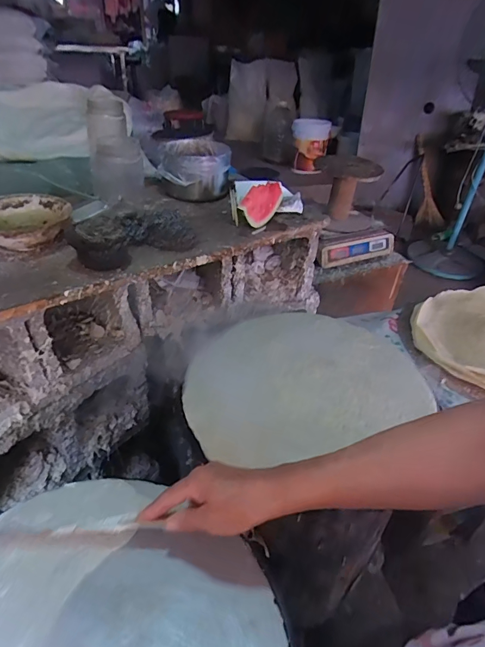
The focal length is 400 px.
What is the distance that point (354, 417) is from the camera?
56.4 centimetres

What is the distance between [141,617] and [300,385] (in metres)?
0.35

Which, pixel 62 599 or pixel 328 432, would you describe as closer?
pixel 62 599

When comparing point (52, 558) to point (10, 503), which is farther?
point (10, 503)

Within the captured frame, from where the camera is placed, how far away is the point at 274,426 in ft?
1.81

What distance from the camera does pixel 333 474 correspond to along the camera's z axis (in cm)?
34.8

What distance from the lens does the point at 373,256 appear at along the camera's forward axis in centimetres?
143.2

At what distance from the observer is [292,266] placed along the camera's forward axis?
0.93 metres

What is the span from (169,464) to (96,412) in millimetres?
468

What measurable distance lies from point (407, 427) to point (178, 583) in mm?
268

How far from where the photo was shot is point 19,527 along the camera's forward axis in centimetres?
44.0

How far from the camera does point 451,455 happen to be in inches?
12.67

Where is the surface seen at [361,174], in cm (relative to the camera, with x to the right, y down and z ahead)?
(40.3, -50.6, 136.5)

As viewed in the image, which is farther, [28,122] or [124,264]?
[28,122]

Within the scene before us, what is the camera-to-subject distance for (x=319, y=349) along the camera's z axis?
26.88 inches

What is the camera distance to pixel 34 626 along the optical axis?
356mm

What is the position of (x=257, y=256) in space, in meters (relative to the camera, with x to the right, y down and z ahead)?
(0.036, -0.155, 0.936)

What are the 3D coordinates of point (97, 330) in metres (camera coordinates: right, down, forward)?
(-0.275, 0.013, 0.764)

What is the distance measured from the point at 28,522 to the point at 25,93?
1.10 m

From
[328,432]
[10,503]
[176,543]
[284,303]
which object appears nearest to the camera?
[176,543]

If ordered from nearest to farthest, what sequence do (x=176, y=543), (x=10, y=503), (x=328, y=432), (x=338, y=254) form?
(x=176, y=543)
(x=328, y=432)
(x=10, y=503)
(x=338, y=254)

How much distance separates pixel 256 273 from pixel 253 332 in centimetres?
26.3

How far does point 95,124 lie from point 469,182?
251.0 cm
